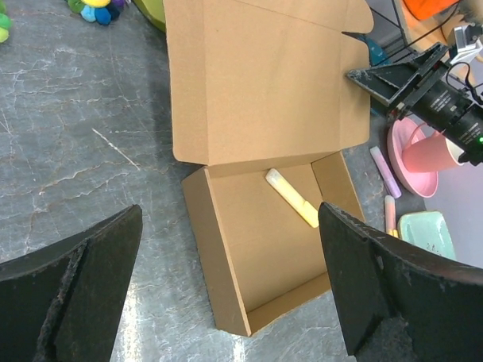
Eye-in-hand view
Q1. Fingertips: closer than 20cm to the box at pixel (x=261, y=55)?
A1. nope

